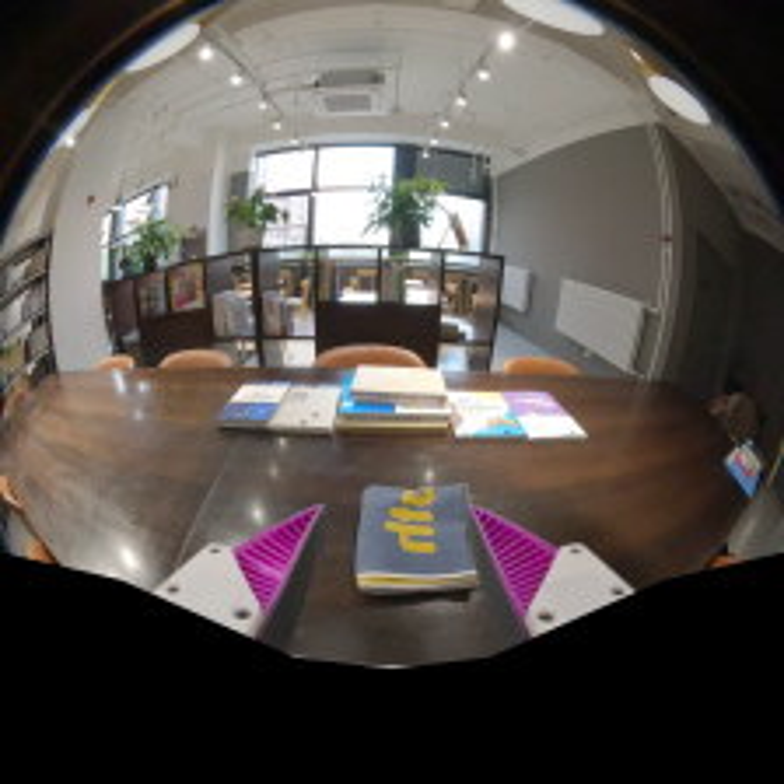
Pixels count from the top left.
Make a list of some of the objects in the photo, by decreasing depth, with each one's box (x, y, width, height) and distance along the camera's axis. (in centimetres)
1. white radiator: [500, 266, 32, 46], 452.7 cm
2. white radiator: [556, 280, 92, 94], 248.1 cm
3. green potted plant: [228, 186, 62, 62], 166.5 cm
4. green potted plant: [364, 178, 80, 67], 154.9 cm
5. orange chair: [504, 357, 77, 17], 114.2 cm
6. orange chair: [312, 343, 115, 25], 111.9 cm
7. orange chair: [158, 350, 73, 21], 105.0 cm
8. purple and white book: [504, 392, 84, 49], 78.7 cm
9. blue and white book: [448, 392, 80, 49], 78.0 cm
10. white book: [270, 385, 70, 49], 75.6 cm
11. white book: [350, 364, 98, 42], 74.5 cm
12. blue and white book: [217, 382, 73, 48], 73.7 cm
13. blue and white book: [340, 374, 112, 50], 70.6 cm
14. dark gray book: [354, 483, 126, 112], 39.3 cm

